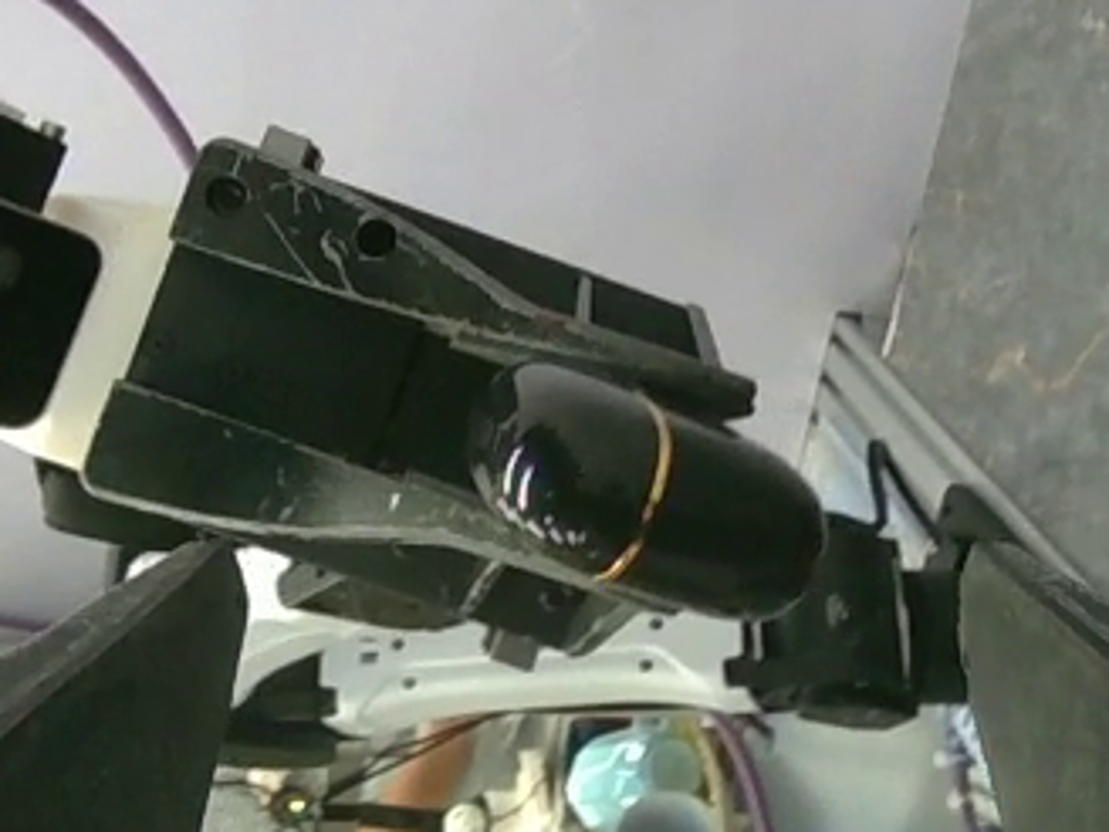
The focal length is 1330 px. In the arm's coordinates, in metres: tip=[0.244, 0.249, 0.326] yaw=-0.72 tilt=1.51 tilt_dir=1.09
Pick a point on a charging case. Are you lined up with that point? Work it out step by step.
Charging case: at (644, 485)
Spot straight below the gripper: right of the picture
Offset right in the picture ≈ -0.003 m
Offset up in the picture ≈ 0.012 m
Picture right, in the arm's axes = (cos(yaw), sin(yaw)) = (cos(-0.72), sin(-0.72)) = (0.752, -0.659)
Picture up, in the arm's axes = (-sin(yaw), cos(yaw)) = (0.659, 0.752)
Move = offset right · picture right + offset up · picture up = -0.003 · (0.752, -0.659) + 0.012 · (0.659, 0.752) = (0.006, 0.011) m
New position = tip + move = (0.244, 0.249) + (0.006, 0.011) = (0.250, 0.260) m
Distance to move = √(0.006² + 0.011²) = 0.013 m
Lined up (within 0.02 m)? 0.013 < 0.02, so yes
